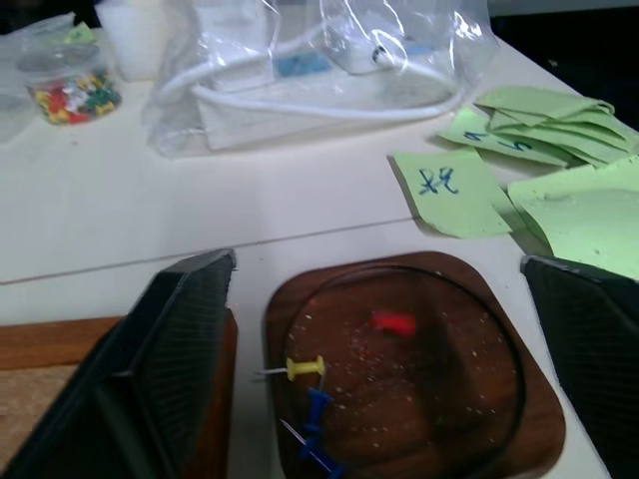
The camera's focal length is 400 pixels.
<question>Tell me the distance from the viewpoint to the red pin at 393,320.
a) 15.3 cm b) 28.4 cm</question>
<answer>a)</answer>
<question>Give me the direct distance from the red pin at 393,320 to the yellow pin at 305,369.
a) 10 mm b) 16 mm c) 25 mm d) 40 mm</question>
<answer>d)</answer>
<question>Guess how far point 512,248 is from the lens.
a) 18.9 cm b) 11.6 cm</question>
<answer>a)</answer>
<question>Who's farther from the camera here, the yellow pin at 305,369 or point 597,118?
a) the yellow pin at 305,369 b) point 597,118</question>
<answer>b)</answer>
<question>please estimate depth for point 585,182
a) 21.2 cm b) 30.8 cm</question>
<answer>a)</answer>
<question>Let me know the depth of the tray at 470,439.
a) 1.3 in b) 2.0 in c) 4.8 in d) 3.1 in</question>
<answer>c)</answer>
